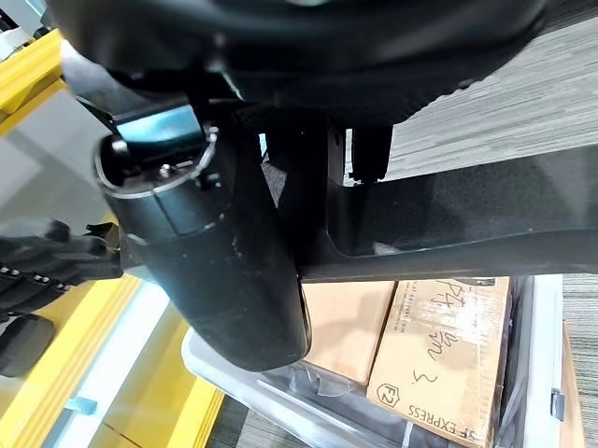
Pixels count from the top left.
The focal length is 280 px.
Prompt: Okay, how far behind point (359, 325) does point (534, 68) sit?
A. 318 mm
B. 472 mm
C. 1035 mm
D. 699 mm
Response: D

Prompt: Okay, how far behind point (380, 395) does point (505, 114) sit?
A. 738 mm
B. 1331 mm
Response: A

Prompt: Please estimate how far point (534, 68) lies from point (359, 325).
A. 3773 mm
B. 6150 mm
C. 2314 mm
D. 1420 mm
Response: D

